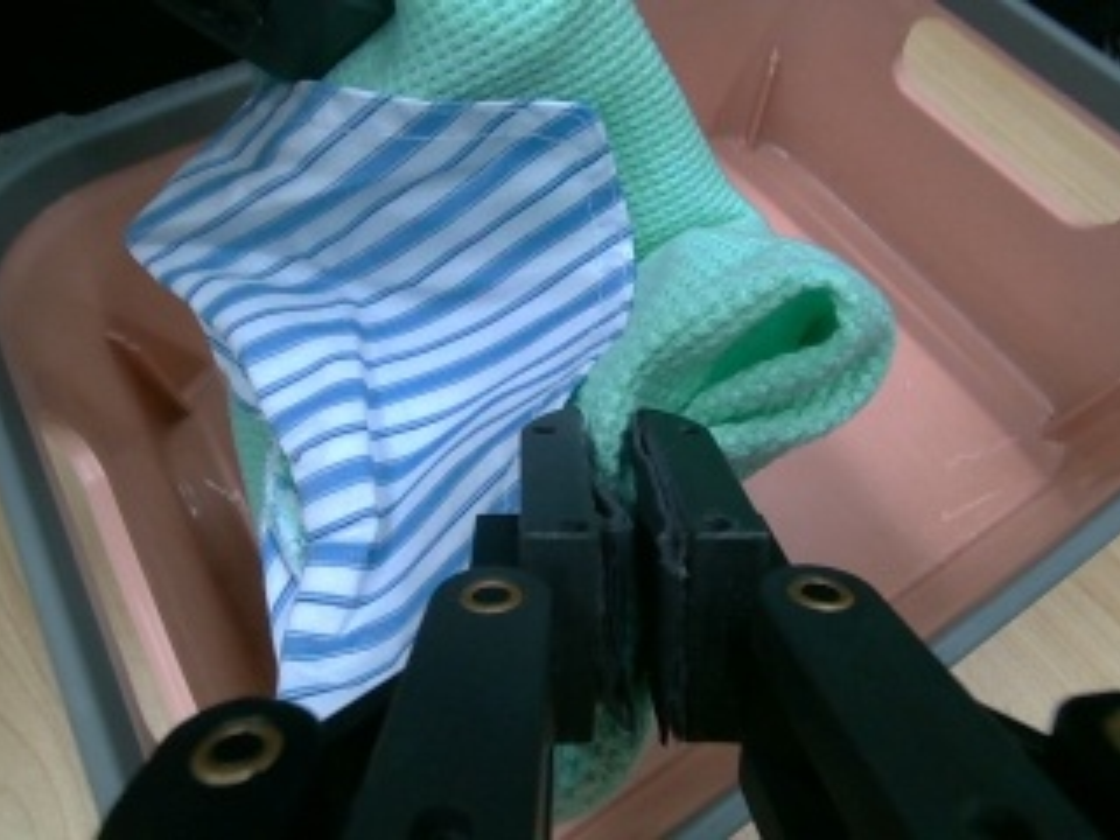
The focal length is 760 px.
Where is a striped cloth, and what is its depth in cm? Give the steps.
Position in the image: (390, 236)
Opposite edges: (260, 412), (628, 288)
Span in the image = √((628 − 260)² + (412 − 288)²) = 388 px
True span ≈ 6.4 cm
Distance = focal length × true span ÷ span in the image = 760 × 6.4 ÷ 388 = 12.5 cm
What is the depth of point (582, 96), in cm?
11.8
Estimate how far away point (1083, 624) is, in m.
0.215
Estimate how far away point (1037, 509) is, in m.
0.205
